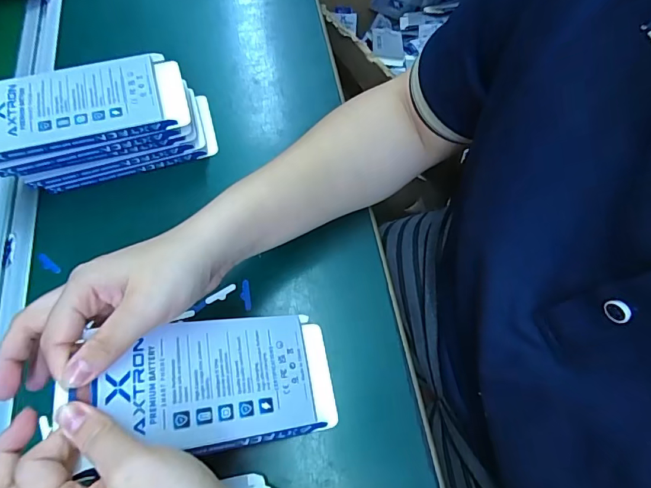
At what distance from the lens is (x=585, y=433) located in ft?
0.72

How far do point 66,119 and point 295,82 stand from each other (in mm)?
216

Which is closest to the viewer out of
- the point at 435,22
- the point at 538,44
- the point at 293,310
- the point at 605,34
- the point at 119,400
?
the point at 605,34

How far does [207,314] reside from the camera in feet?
1.20

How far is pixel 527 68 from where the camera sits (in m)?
0.23

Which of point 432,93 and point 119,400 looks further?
point 432,93

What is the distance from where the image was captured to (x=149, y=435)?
267 mm

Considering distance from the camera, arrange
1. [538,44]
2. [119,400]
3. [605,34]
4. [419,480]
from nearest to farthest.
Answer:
[605,34] < [538,44] < [119,400] < [419,480]

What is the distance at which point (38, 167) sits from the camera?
373mm

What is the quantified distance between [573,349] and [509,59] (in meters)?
0.16

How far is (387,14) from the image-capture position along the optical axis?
119.2 cm

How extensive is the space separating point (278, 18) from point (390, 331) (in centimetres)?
37.1

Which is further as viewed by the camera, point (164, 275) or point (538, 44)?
point (164, 275)

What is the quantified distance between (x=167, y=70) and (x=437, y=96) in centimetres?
24.4

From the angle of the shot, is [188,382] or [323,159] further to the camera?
[323,159]

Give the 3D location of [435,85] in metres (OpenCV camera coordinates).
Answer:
(0.082, -0.119, 0.326)

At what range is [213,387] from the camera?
0.29 metres

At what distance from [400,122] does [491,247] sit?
13.1cm

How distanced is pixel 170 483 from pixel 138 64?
0.33 meters

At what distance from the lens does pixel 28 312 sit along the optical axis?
0.28 metres

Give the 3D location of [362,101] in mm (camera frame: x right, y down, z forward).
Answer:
(32, -120, 368)

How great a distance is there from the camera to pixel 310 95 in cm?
45.0

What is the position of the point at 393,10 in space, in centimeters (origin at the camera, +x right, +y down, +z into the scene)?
(18.7, -63.9, 118.6)
